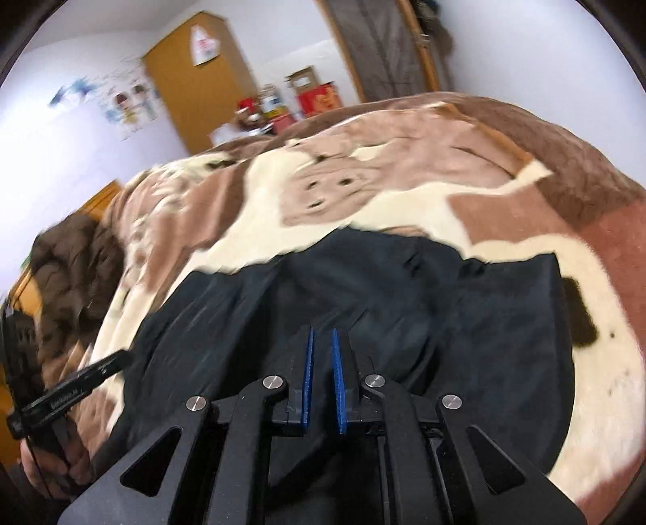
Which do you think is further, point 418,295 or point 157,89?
point 157,89

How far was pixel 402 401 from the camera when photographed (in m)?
0.06

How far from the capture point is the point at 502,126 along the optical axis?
0.36 meters

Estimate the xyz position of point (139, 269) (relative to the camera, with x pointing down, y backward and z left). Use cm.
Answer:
(-0.4, -55.1, 50.1)

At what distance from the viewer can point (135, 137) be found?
143.2cm

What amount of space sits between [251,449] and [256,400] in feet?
0.06

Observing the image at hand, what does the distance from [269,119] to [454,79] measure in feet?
6.10

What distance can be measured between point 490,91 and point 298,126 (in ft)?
5.12

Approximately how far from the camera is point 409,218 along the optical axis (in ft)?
1.07

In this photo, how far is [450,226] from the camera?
279mm

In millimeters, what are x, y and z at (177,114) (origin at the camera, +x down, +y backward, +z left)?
(-1531, -1759, 1403)

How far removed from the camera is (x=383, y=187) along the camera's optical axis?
0.41 m

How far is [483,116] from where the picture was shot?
1.453ft

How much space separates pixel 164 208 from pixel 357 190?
519 mm

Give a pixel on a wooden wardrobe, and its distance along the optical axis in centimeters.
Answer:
(201, 81), 155.7 centimeters

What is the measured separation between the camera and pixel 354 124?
627 millimetres

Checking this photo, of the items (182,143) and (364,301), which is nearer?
(364,301)

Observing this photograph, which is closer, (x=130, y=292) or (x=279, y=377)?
(x=279, y=377)

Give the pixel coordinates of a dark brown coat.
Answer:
(68, 275)
